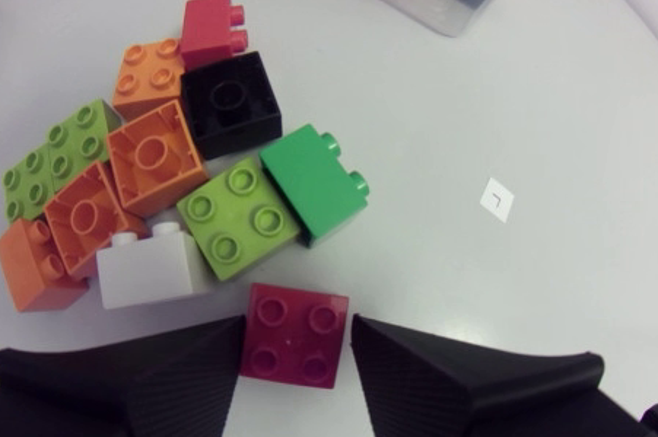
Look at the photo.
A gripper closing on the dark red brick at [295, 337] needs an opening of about 3.7 centimetres.
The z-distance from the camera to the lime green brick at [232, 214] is 10.6 centimetres.
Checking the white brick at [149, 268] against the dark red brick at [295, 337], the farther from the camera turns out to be the dark red brick.
